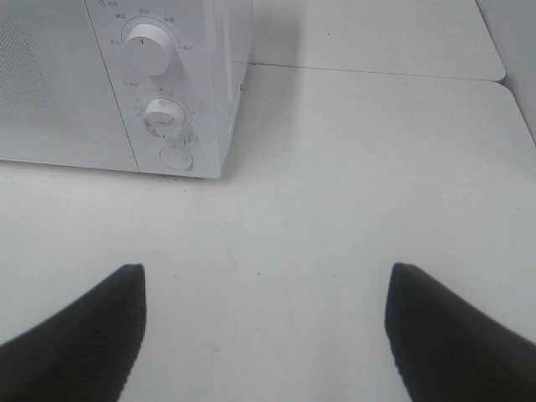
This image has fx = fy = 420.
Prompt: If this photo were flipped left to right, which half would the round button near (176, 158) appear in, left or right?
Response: Right.

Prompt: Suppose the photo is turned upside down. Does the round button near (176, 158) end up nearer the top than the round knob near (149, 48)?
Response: Yes.

